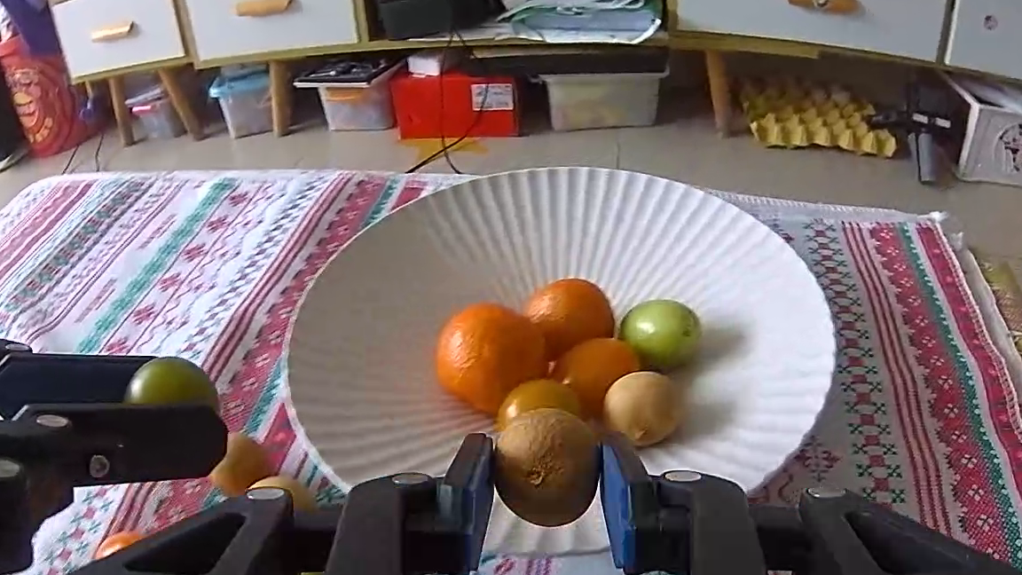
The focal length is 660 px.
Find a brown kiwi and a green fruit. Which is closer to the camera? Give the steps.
Brown kiwi: at (545, 468), depth ≈ 13.2 cm
Green fruit: at (658, 334), depth ≈ 24.9 cm
Comparison: 13.2 < 24.9
Closer: brown kiwi
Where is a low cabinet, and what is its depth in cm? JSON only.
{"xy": [816, 4], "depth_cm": 94.1}
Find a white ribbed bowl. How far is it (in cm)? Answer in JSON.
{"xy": [372, 297], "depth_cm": 28.3}
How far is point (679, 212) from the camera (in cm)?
31.1
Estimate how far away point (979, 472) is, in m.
0.21
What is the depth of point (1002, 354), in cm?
26.4
